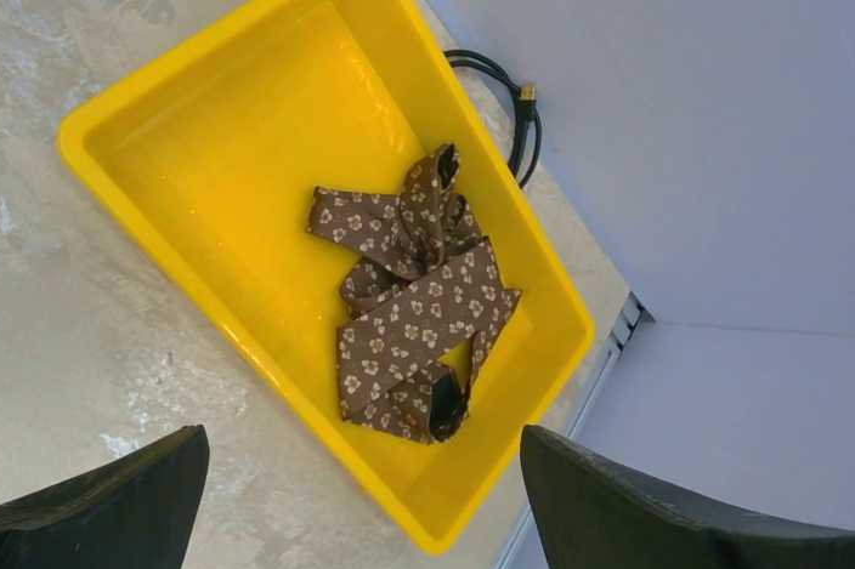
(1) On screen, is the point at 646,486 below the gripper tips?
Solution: Yes.
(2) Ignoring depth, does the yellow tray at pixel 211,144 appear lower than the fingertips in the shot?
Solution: No.
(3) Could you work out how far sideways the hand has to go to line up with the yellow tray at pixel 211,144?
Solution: Left: 4 in.
